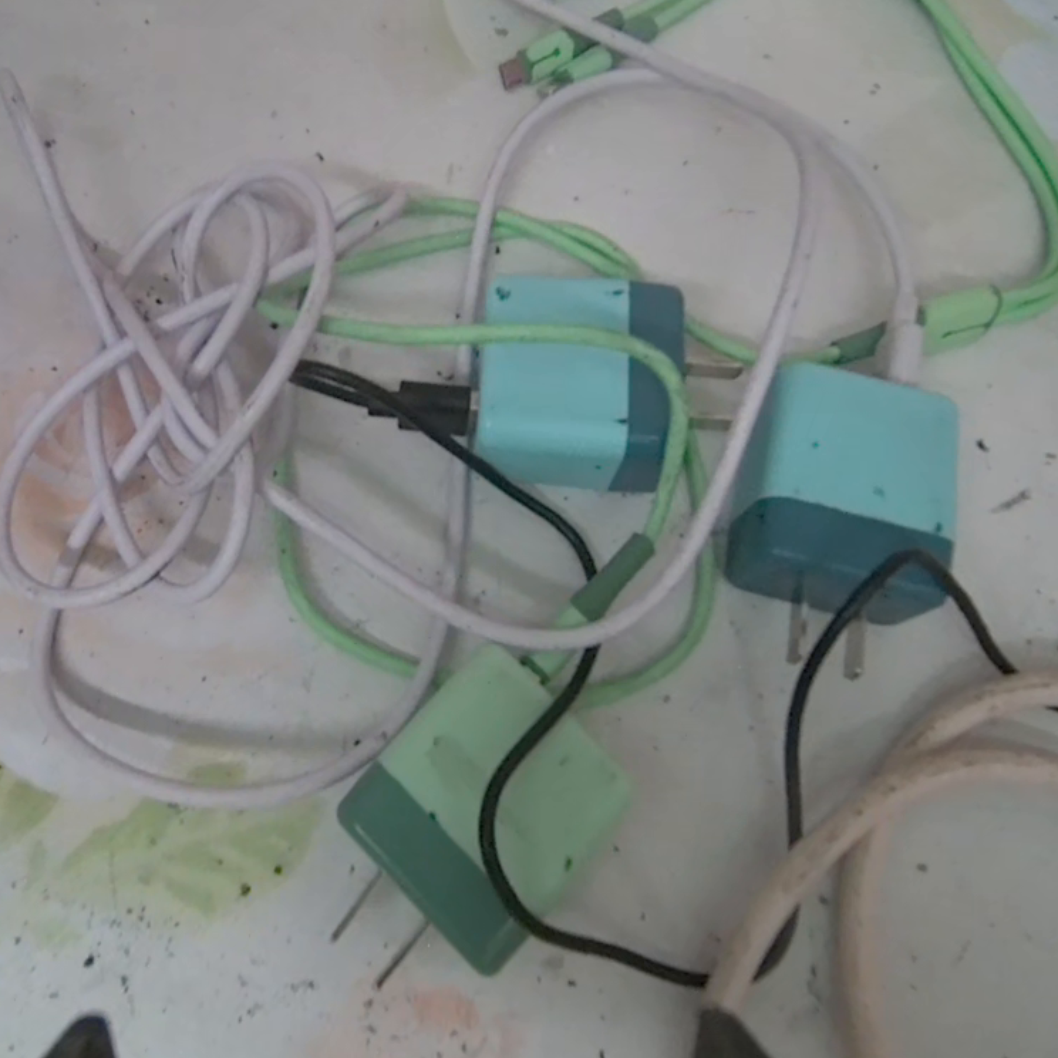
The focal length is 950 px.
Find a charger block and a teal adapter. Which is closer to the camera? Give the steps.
Charger block: at (414, 801), depth ≈ 17.8 cm
Teal adapter: at (849, 468), depth ≈ 20.2 cm
Depths: 17.8 < 20.2
Closer: charger block
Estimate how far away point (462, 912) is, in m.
0.173
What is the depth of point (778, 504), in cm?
20.0
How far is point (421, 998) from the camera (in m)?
0.193
